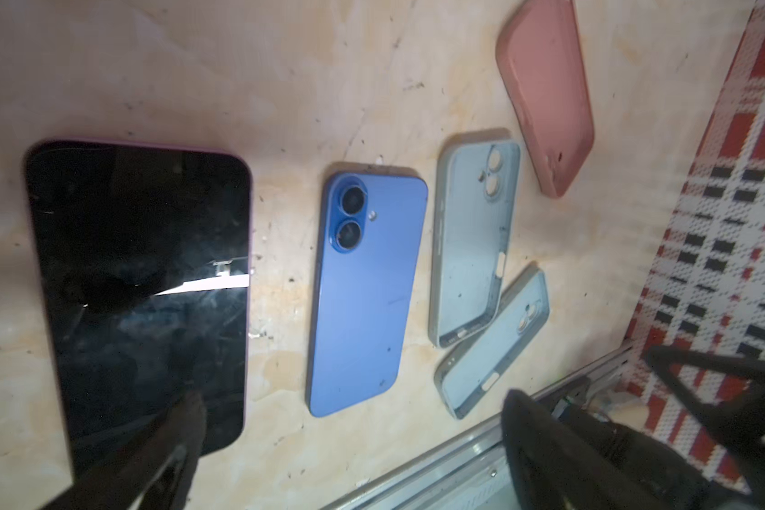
The blue phone at 371,206 — depth, in mm? Return JSON.
Answer: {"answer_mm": 173}
How far does the blue phone at 371,206 extend at its longest, in mm? Return JSON.
Answer: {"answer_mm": 144}
Give the 3D distance separating the blue phone at 371,206 and the pink phone case at 541,67. Give it in mm. Return JSON.
Answer: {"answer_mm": 170}
